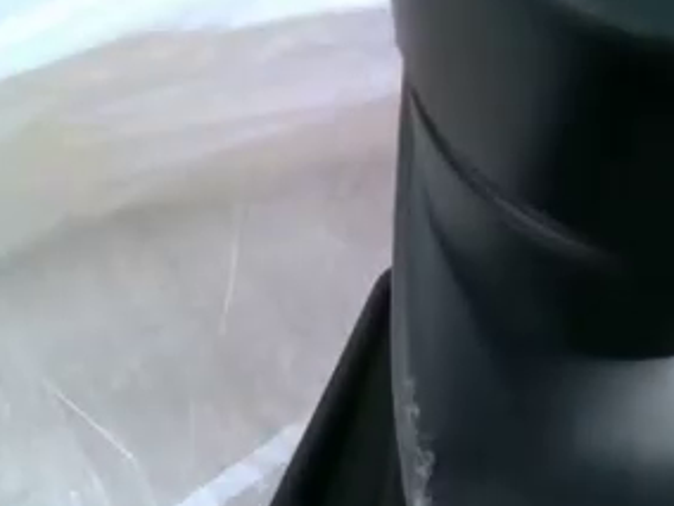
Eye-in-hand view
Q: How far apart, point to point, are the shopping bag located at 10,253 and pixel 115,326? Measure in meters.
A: About 0.039 m apart.
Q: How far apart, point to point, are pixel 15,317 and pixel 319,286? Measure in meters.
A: About 0.097 m apart.
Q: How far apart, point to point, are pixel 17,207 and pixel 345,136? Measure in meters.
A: About 0.106 m apart.
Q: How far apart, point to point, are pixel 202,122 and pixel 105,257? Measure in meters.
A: About 0.054 m apart.
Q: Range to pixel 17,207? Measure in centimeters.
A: The camera is 26.8 cm from pixel 17,207.
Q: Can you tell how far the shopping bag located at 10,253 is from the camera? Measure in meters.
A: The camera is 0.270 m from the shopping bag located at 10,253.
